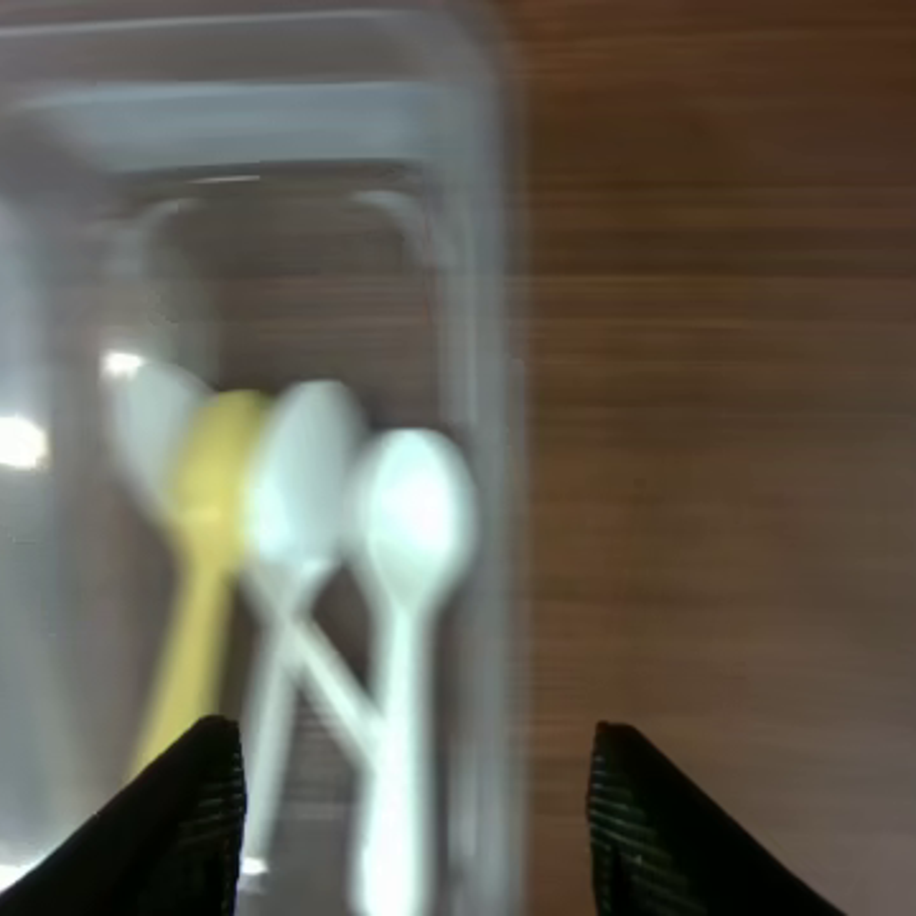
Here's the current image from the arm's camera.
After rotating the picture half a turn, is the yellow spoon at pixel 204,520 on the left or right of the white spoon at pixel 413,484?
Right.
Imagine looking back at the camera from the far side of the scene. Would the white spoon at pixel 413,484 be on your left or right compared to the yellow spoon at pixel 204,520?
Left.
